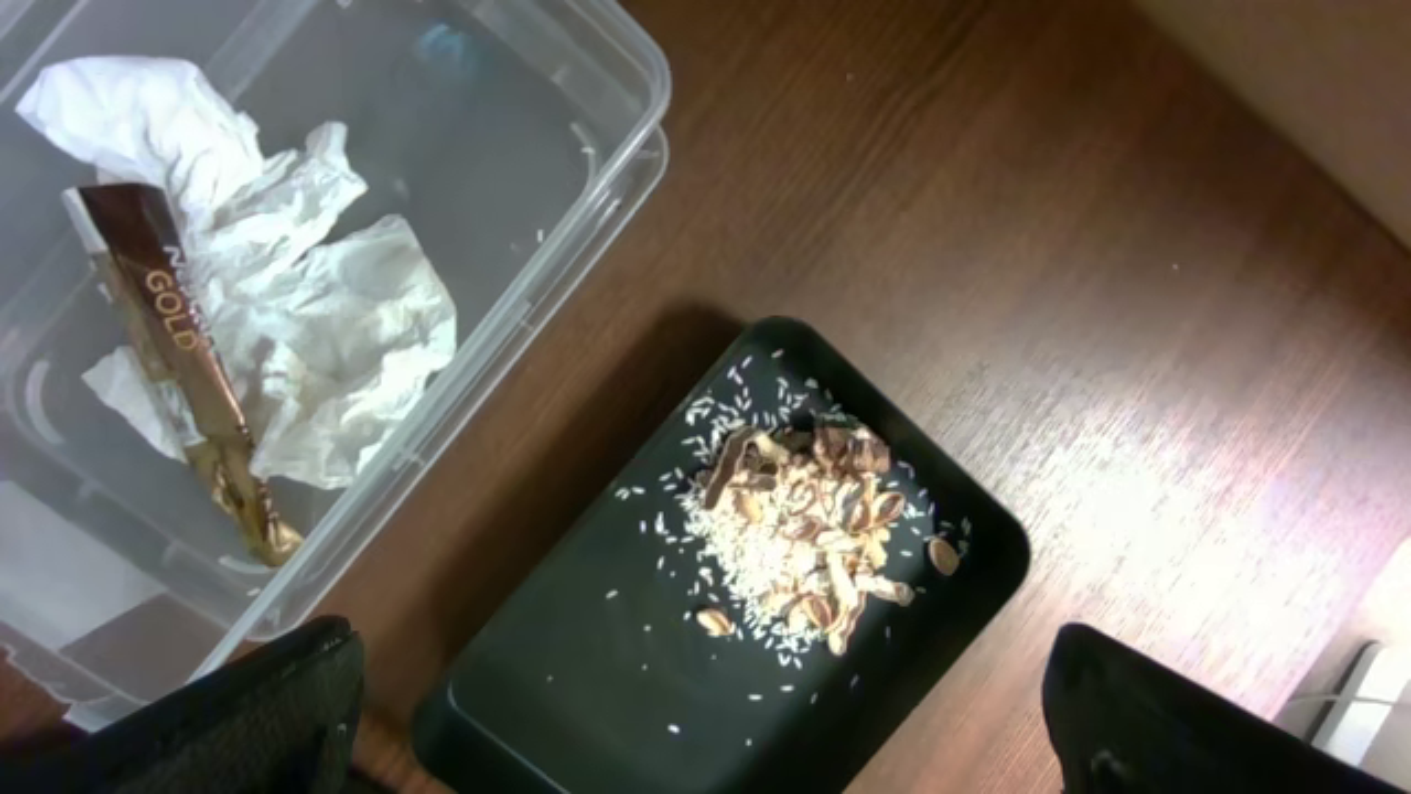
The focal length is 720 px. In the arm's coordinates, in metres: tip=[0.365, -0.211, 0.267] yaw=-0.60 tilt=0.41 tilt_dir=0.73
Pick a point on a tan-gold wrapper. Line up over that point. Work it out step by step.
Tan-gold wrapper: at (120, 212)
Spot straight below the gripper: (647, 449)
Gap right in the picture ≈ -0.207 m
Gap up in the picture ≈ 0.099 m
Picture right, in the arm's axes = (cos(yaw), sin(yaw)) = (cos(-0.60), sin(-0.60)) = (0.825, -0.565)
Picture up, in the arm's axes = (-sin(yaw), cos(yaw)) = (0.565, 0.825)
Move = gap right × picture right + gap up × picture up = -0.207 × (0.825, -0.565) + 0.099 × (0.565, 0.825) = (-0.115, 0.199) m
Goal = tip + move = (0.365, -0.211) + (-0.115, 0.199) = (0.250, -0.012) m
Length of the move = √((-0.115)² + 0.199²) = 0.230 m
Lined up to begin with (within 0.02 m)? 0.230 ≥ 0.02, so no
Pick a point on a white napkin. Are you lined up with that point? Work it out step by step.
White napkin: at (331, 316)
Spot straight below the gripper: (647, 449)
Gap right in the picture ≈ -0.144 m
Gap up in the picture ≈ 0.063 m
Picture right, in the arm's axes = (cos(yaw), sin(yaw)) = (cos(-0.60), sin(-0.60)) = (0.825, -0.565)
Picture up, in the arm's axes = (-sin(yaw), cos(yaw)) = (0.565, 0.825)
Move = gap right × picture right + gap up × picture up = -0.144 × (0.825, -0.565) + 0.063 × (0.565, 0.825) = (-0.083, 0.133) m
Goal = tip + move = (0.365, -0.211) + (-0.083, 0.133) = (0.282, -0.078) m
Length of the move = √((-0.083)² + 0.133²) = 0.157 m
Lined up (within 0.02 m)? 0.157 ≥ 0.02, so no
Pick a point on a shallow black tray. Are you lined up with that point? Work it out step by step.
Shallow black tray: at (585, 671)
Spot straight below the gripper: (647, 449)
Gap right in the picture ≈ -0.031 m
Gap up in the picture ≈ -0.116 m
Picture right, in the arm's axes = (cos(yaw), sin(yaw)) = (cos(-0.60), sin(-0.60)) = (0.825, -0.565)
Picture up, in the arm's axes = (-sin(yaw), cos(yaw)) = (0.565, 0.825)
Move = gap right × picture right + gap up × picture up = -0.031 × (0.825, -0.565) + (-0.116) × (0.565, 0.825) = (-0.091, -0.078) m
Goal = tip + move = (0.365, -0.211) + (-0.091, -0.078) = (0.274, -0.289) m
Length of the move = √((-0.091)² + (-0.078)²) = 0.120 m
Lined up (within 0.02 m)? 0.120 ≥ 0.02, so no
